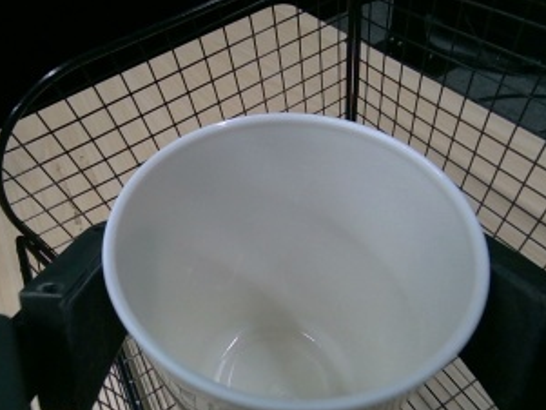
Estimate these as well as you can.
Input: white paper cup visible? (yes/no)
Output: Yes
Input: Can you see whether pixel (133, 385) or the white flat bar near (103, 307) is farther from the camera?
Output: I can't tell, because I don't see any white flat bar.
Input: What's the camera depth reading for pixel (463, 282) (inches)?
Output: 2.7 inches
